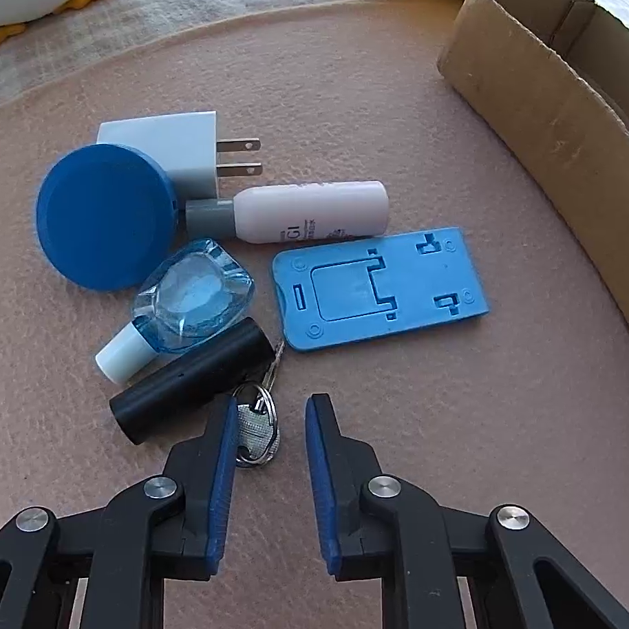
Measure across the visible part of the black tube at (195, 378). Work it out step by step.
Actual size ≈ 5.0 cm
Edge pixels: (119, 424), (266, 337)
Apparent size = √((266 - 119)² + (424 - 337)²) = 171 px
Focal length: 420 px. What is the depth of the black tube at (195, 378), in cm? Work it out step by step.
Depth = focal length · actual size / apparent size = 420 · 5.0 / 171 = 12.3 cm
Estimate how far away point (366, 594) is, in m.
0.110
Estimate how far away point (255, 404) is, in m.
0.127
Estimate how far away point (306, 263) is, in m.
0.146
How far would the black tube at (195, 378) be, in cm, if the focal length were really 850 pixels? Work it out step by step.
Depth = focal length · actual size / apparent size = 850 · 5.0 / 171 = 24.9 cm
